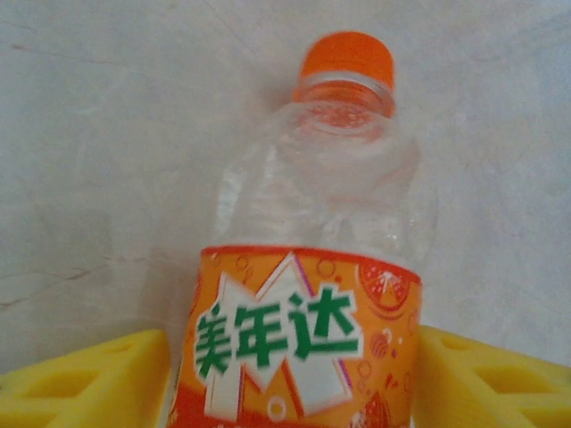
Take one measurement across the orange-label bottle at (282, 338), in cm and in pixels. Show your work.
Actual size ~ 4.7 cm
Endpoints: (187, 336), (417, 342)
Apparent size = sqrt((417 - 187)**2 + (342 - 336)**2) = 230 px
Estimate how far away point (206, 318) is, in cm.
6.8
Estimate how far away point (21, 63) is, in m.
0.082
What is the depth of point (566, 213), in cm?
25.4
